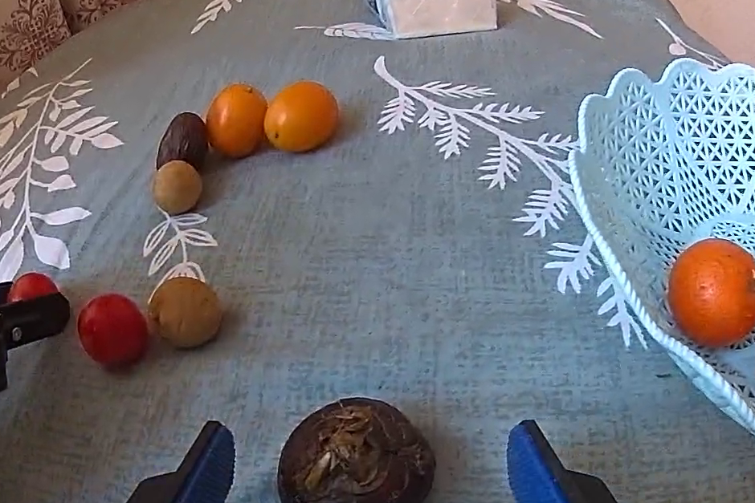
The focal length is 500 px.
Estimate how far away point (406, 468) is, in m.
0.122
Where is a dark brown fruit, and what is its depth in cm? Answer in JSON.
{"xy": [357, 476], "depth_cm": 11.7}
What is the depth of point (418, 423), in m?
0.149
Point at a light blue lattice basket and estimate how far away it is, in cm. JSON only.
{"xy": [613, 179], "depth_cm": 17.4}
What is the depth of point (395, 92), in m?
0.295
